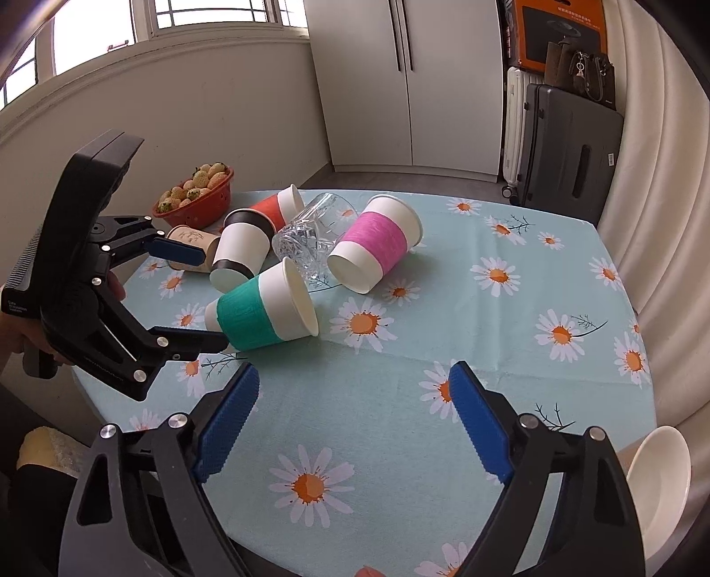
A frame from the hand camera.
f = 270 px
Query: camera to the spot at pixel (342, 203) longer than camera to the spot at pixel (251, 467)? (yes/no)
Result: Yes.
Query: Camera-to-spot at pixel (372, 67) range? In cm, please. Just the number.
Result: 105.9
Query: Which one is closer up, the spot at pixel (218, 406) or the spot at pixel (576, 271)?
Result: spot at pixel (218, 406)
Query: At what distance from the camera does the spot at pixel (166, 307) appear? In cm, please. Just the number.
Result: 32.1
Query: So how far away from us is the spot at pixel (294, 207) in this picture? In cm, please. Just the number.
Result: 33.2
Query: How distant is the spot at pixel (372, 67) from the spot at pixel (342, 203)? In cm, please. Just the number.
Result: 132.8
